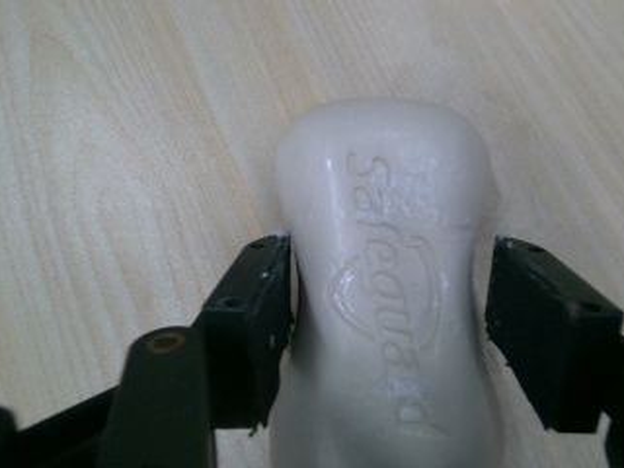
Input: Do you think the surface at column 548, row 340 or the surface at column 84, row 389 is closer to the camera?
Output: The surface at column 548, row 340
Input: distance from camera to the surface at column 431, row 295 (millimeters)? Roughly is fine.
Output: 73 millimeters
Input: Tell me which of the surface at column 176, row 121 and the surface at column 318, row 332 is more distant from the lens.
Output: The surface at column 176, row 121
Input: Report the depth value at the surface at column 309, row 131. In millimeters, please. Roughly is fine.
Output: 83 millimeters
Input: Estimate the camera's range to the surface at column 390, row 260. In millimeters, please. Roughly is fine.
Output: 74 millimeters
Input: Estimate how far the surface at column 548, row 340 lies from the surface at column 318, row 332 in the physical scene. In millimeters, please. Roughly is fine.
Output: 39 millimeters
